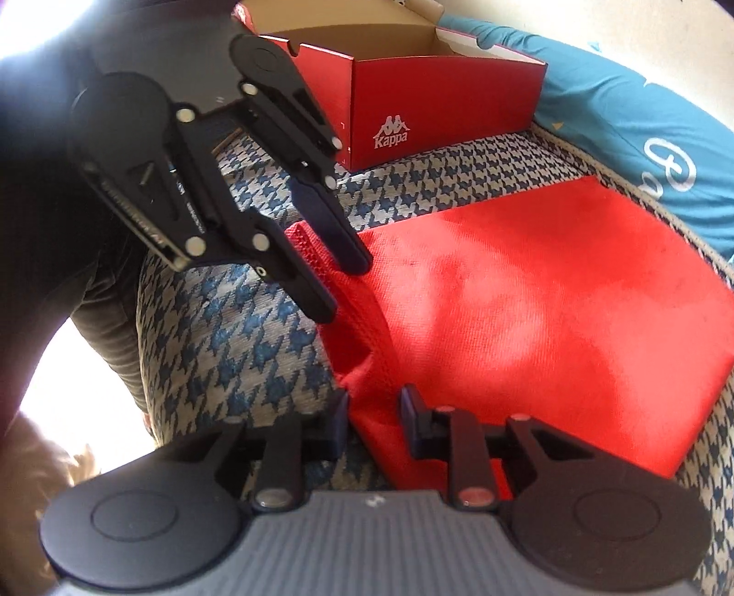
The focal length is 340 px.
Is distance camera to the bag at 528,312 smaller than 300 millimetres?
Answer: yes
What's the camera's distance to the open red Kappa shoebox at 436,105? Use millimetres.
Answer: Roughly 303 millimetres from the viewpoint.
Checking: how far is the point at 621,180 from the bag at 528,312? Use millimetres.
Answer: About 323 millimetres apart.
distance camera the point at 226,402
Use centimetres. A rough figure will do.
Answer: The camera is 16 centimetres from the point at 226,402.
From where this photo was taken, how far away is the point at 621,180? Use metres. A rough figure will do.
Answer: The point at 621,180 sits about 0.33 metres away.
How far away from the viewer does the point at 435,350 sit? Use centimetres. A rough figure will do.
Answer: About 17 centimetres from the camera.
